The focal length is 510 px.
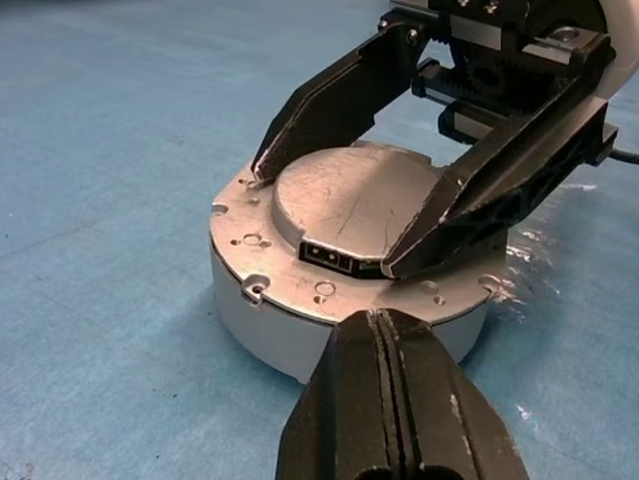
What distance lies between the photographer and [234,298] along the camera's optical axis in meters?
0.133

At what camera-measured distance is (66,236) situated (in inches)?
7.71

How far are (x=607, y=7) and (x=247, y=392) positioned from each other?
15.1cm

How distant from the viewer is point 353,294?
4.91 inches

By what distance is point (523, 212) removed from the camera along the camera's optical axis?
0.423ft

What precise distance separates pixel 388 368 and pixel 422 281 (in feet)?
0.193

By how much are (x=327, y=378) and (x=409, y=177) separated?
0.093 metres

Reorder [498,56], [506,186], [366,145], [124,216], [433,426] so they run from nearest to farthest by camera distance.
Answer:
[433,426]
[506,186]
[498,56]
[366,145]
[124,216]

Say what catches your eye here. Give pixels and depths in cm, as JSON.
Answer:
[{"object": "housing", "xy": [270, 327], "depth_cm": 12.8}]

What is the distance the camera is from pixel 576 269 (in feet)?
0.661

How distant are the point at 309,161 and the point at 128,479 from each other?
0.328ft

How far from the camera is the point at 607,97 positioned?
0.518 feet

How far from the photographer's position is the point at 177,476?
0.385ft

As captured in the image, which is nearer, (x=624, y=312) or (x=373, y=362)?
(x=373, y=362)

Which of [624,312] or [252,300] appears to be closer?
[252,300]

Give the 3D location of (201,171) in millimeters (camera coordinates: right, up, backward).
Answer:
(-57, 33, -247)

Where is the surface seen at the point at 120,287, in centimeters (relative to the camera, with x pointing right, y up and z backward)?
(-6.7, -1.6, -17.3)

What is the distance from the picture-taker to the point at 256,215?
14.9 centimetres
